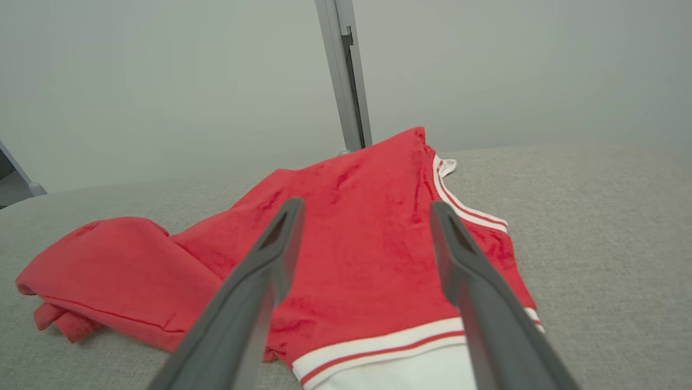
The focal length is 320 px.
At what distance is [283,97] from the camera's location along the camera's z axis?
2.312 feet

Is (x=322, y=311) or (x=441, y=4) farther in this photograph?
(x=441, y=4)

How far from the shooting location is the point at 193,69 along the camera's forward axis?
0.707 metres

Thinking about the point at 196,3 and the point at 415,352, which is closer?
the point at 415,352

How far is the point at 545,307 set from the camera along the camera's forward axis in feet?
0.667

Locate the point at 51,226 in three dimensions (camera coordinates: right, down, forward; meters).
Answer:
(-0.400, 0.043, 0.448)

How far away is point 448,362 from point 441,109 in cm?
57.2

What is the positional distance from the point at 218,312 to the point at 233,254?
0.224 m

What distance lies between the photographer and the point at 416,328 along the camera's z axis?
20.4 cm

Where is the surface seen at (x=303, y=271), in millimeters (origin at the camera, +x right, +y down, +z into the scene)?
(-34, 62, 262)

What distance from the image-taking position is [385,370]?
0.189m

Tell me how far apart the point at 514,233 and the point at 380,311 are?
0.138 metres

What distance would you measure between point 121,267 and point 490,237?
0.967 feet

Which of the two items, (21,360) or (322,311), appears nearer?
(322,311)

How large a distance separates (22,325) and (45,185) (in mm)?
958

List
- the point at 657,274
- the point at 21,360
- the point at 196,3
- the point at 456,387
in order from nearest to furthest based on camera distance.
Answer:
the point at 456,387
the point at 657,274
the point at 21,360
the point at 196,3

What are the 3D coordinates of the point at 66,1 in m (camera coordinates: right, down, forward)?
(-0.588, -0.405, 0.672)

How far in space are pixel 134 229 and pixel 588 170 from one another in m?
0.446

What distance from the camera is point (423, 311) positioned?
21.1 cm

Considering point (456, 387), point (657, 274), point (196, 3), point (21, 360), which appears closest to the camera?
point (456, 387)

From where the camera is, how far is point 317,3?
0.594 m

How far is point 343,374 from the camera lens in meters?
0.189

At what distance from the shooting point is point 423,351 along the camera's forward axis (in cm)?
19.4
